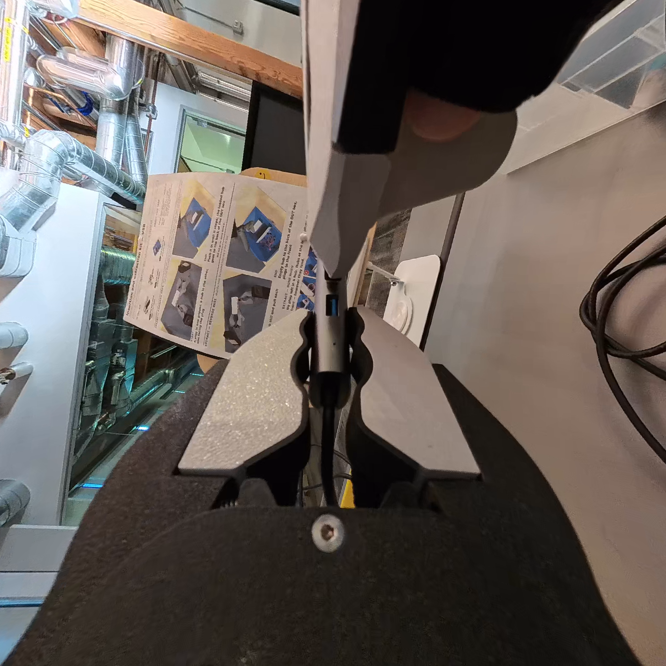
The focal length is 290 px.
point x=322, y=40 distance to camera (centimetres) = 6.2
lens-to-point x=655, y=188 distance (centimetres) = 20.5
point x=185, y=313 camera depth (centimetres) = 47.2
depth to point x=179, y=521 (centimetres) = 5.4
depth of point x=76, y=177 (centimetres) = 255.2
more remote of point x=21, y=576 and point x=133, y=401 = point x=133, y=401
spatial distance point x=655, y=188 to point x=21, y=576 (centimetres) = 412.8
